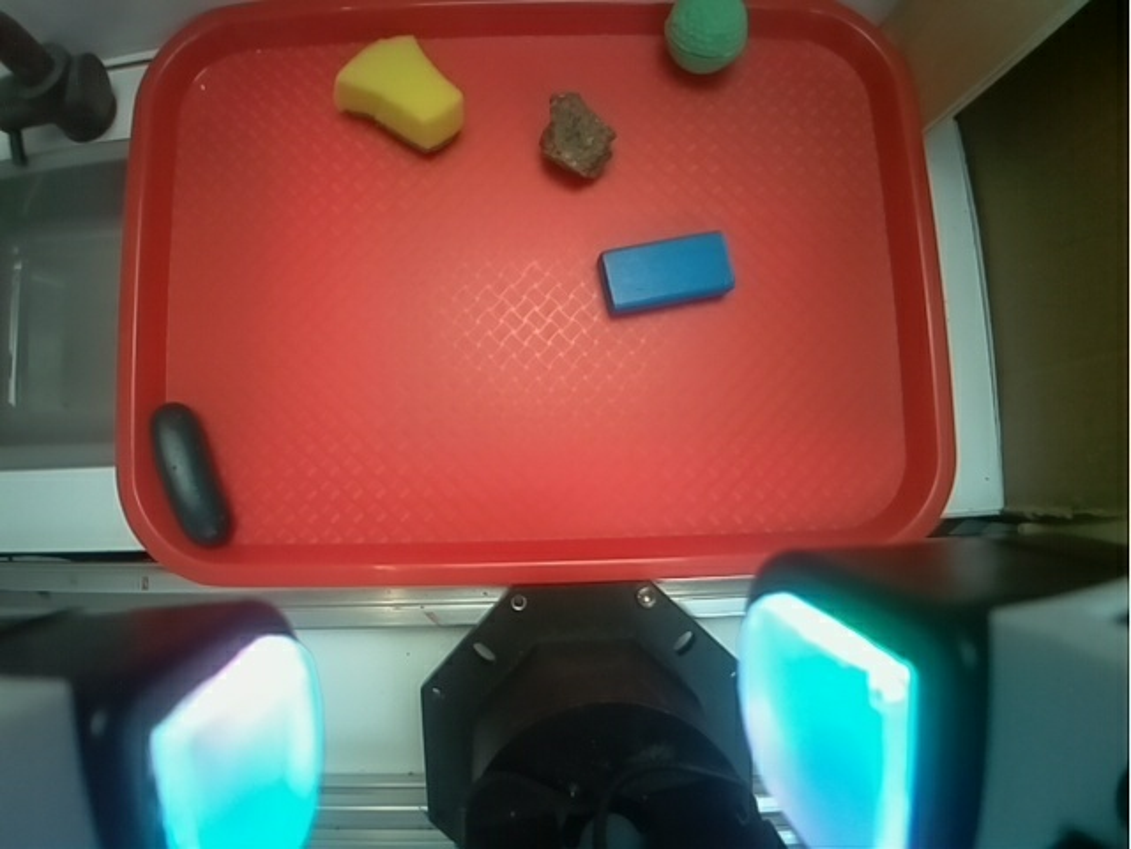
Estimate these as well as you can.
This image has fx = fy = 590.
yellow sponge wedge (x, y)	x=402, y=94
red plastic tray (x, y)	x=531, y=441
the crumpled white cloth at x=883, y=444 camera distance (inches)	Can't see any crumpled white cloth.
